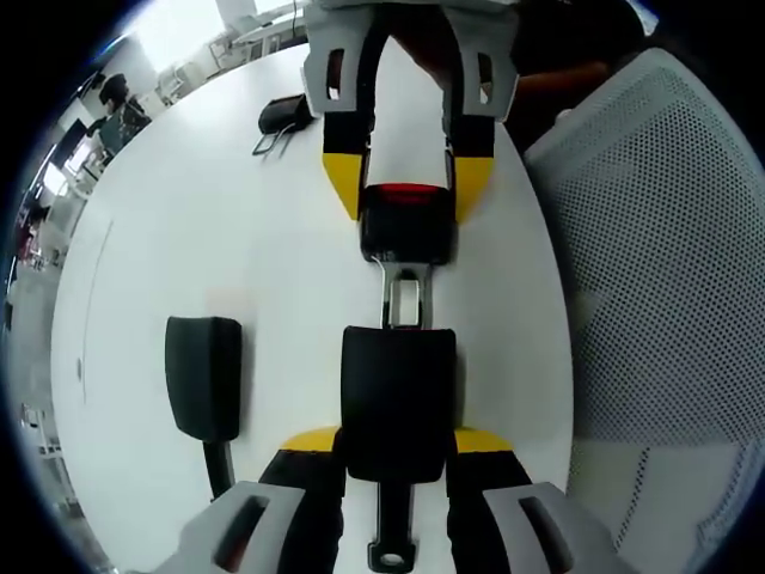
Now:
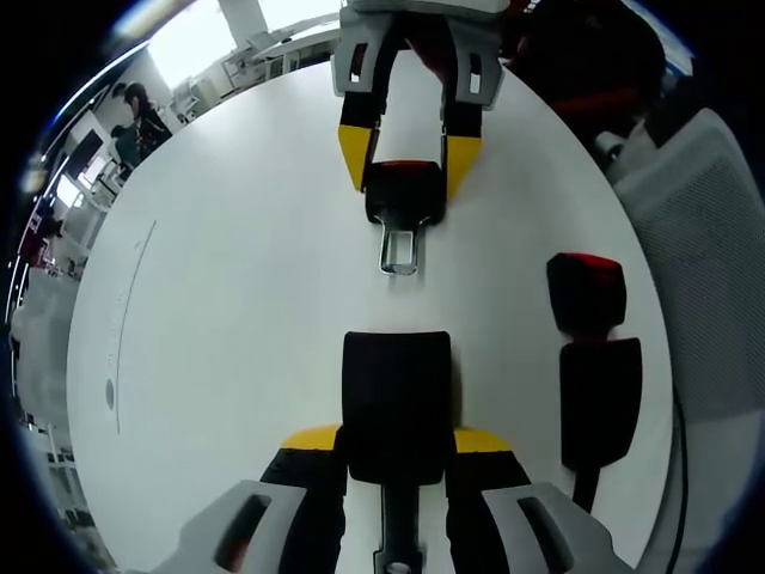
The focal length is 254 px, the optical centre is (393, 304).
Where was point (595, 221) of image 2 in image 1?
hidden
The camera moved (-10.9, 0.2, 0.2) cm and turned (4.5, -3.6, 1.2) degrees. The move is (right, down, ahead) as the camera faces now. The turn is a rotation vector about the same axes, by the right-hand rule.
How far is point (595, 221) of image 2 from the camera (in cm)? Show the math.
Same point in image 1: hidden, so can't triangulate
Depth by eye ≈ 15.5 cm
